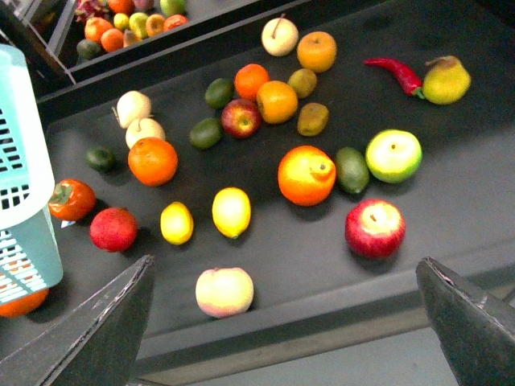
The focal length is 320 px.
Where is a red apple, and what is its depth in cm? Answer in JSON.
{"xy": [373, 226], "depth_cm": 42.8}
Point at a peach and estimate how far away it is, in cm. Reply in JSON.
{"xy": [225, 290], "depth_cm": 43.7}
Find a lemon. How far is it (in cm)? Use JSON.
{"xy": [232, 211], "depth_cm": 52.5}
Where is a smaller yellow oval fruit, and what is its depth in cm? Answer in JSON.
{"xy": [176, 223], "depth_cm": 55.4}
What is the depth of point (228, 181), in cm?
62.1
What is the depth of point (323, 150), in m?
0.602
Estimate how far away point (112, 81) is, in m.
0.869
